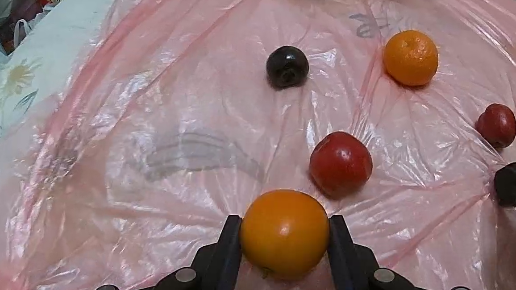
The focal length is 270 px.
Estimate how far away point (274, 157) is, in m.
0.152
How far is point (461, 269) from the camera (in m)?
0.113
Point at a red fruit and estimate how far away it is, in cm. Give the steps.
Location: (339, 164)
Endpoints: (318, 187), (362, 143)
Span in the image = √((362 − 318)² + (187 − 143)²) = 62 px
Physical span ≈ 3.3 cm
Depth = focal length × physical span / span in the image = 270 × 3.3 / 62 = 14.4 cm
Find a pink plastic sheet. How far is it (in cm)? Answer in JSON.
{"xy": [126, 172], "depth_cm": 13.6}
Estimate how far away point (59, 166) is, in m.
0.131
